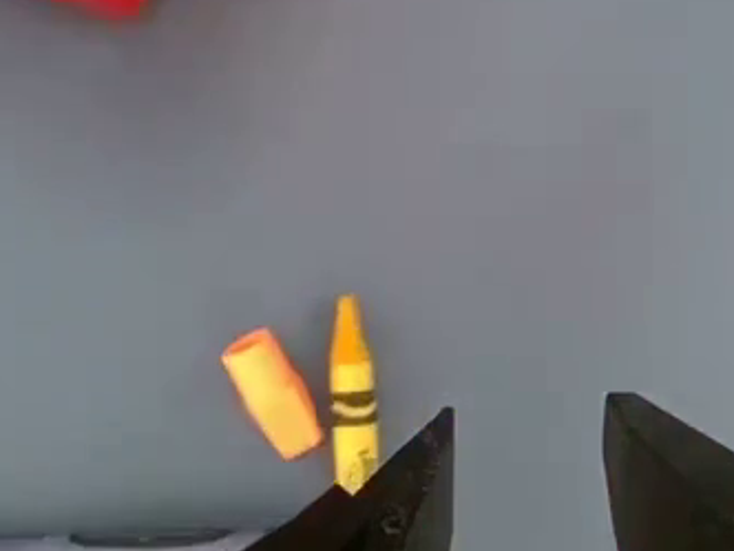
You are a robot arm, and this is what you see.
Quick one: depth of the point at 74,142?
approx. 14.9 centimeters
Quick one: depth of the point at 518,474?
approx. 14.9 centimeters
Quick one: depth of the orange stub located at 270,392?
approx. 13.7 centimeters
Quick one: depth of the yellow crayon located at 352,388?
approx. 14.2 centimeters
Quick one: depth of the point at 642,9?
approx. 16.2 centimeters
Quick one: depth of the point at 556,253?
approx. 15.4 centimeters
